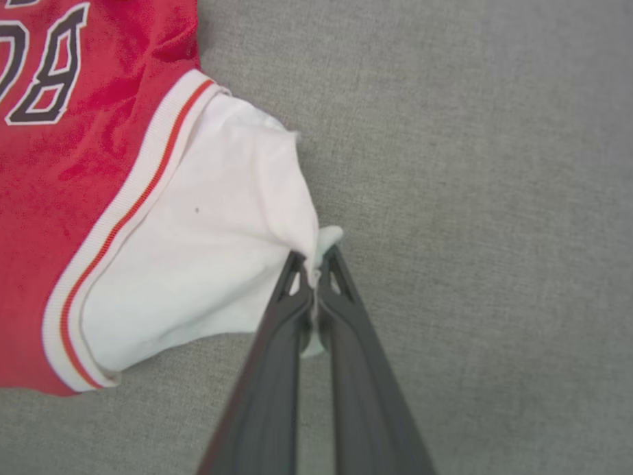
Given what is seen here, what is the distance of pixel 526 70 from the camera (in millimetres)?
186

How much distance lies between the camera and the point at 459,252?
166 mm

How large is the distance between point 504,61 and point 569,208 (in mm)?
89

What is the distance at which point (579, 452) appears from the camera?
0.155 metres

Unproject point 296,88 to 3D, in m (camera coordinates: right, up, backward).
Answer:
(-0.011, 0.079, -0.176)

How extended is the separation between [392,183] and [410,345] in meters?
0.080

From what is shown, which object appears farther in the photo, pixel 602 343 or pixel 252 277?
pixel 602 343

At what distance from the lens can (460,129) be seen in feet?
0.578

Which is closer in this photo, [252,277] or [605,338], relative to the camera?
[252,277]

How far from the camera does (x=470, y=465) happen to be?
153 mm

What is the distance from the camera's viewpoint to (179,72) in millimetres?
161

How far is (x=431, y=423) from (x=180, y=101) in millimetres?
190

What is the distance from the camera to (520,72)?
7.30 inches

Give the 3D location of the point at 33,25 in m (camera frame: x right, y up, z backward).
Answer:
(-0.155, 0.116, -0.170)

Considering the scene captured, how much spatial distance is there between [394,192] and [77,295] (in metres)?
0.153

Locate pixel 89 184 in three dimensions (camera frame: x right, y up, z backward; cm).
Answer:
(-10.8, 2.5, -15.4)

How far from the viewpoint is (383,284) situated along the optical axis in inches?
6.39

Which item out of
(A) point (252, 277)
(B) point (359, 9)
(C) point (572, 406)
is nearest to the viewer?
(A) point (252, 277)

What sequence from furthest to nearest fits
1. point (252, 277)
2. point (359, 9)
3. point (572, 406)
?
1. point (359, 9)
2. point (572, 406)
3. point (252, 277)

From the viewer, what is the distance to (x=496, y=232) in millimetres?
168

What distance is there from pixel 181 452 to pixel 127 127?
0.510ft

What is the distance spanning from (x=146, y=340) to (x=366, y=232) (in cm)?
11.1
